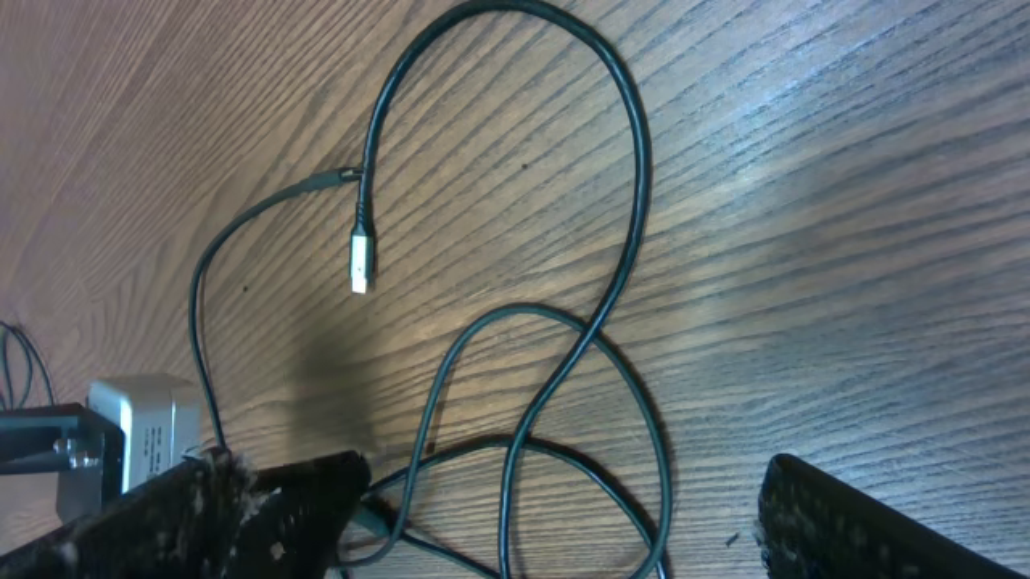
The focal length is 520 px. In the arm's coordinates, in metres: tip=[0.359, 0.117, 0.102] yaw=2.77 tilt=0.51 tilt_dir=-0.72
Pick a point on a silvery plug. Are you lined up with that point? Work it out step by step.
Silvery plug: at (361, 262)
Going straight down, the gripper lands at: (654, 314)
Gap right in the image ≈ -0.136 m
Gap up in the image ≈ 0.006 m
Image right, in the arm's axes = (cos(yaw), sin(yaw)) = (cos(2.77), sin(2.77)) = (-0.932, 0.363)
Image up, in the arm's axes = (-sin(yaw), cos(yaw)) = (-0.363, -0.932)
Move = gap right × image right + gap up × image up = -0.136 × (-0.932, 0.363) + 0.006 × (-0.363, -0.932) = (0.125, -0.055) m
Goal = tip + move = (0.359, 0.117) + (0.125, -0.055) = (0.484, 0.062) m
Length of the move = √(0.125² + (-0.055)²) = 0.137 m
Lined up (within 0.02 m)? 0.137 ≥ 0.02, so no
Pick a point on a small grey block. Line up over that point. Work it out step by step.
Small grey block: at (145, 422)
Going straight down, the gripper lands at: (654, 314)
Gap right in the image ≈ -0.142 m
Gap up in the image ≈ -0.030 m
Image right, in the arm's axes = (cos(yaw), sin(yaw)) = (cos(2.77), sin(2.77)) = (-0.932, 0.363)
Image up, in the arm's axes = (-sin(yaw), cos(yaw)) = (-0.363, -0.932)
Move = gap right × image right + gap up × image up = -0.142 × (-0.932, 0.363) + (-0.030) × (-0.363, -0.932) = (0.143, -0.024) m
Goal = tip + move = (0.359, 0.117) + (0.143, -0.024) = (0.502, 0.093) m
Length of the move = √(0.143² + (-0.024)²) = 0.145 m
Lined up to begin with (within 0.02 m)? 0.145 ≥ 0.02, so no
